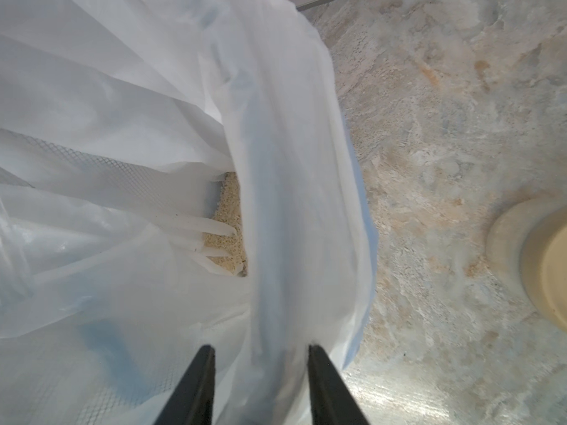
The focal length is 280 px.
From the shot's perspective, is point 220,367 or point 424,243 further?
point 424,243

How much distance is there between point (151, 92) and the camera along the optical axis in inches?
6.89

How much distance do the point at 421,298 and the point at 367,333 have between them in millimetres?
69

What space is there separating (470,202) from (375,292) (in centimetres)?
12.9

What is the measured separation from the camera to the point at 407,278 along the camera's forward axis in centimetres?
31.1

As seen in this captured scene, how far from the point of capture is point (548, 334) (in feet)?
0.894

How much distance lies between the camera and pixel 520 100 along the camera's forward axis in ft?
0.890

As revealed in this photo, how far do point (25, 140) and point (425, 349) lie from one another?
385 millimetres

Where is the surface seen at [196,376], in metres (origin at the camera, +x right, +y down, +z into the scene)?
(-0.024, 0.042, 0.078)

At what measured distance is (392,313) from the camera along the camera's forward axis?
0.318 m

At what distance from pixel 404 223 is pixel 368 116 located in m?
0.118

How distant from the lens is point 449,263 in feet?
0.974

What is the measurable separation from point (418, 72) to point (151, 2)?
293 mm

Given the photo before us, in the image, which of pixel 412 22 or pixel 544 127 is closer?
pixel 544 127

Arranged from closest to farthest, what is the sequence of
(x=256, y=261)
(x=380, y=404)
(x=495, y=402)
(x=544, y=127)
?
(x=256, y=261) < (x=544, y=127) < (x=495, y=402) < (x=380, y=404)

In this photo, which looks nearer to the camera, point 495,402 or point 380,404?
point 495,402

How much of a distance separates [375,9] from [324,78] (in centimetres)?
27.1

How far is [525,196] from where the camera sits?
0.273 metres

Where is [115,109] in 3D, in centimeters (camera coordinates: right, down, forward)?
(-10.9, -6.2, 17.2)

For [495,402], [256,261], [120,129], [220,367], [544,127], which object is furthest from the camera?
[495,402]

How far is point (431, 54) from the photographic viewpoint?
29.4 cm

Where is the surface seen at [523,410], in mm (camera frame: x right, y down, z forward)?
(221, 170, 281)

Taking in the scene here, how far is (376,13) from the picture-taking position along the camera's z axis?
1.020 feet
